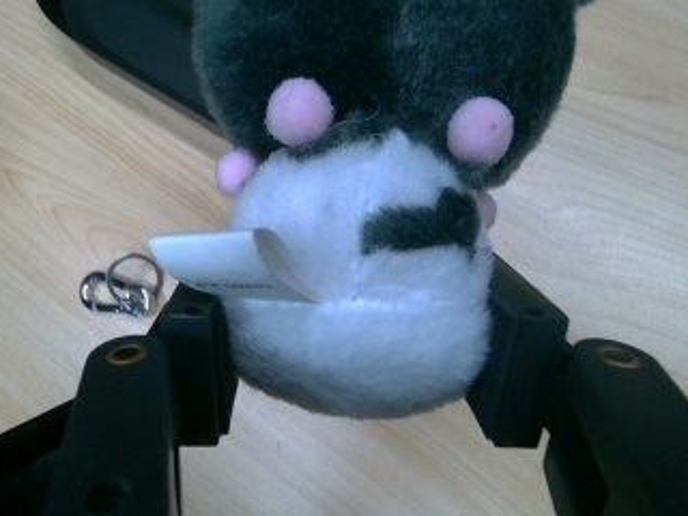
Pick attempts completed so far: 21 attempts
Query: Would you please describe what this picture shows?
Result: A black gripper holds a dark and white plush toy with pink pom-poms and a white tag above a light wooden surface, with a small metal clasp and ring lying to the left.
Query: Guess how far the spot at pixel (142, 115) is from the lens.
Result: 27.9 centimeters
Query: Which object, the spot at pixel (119, 112) or the plush toy at (375, 267), has more distance to the camera?
Result: The spot at pixel (119, 112)
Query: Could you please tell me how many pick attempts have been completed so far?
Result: 21 attempts
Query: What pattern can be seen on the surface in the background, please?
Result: Light wood grain
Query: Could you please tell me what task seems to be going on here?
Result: Gripping a plush toy
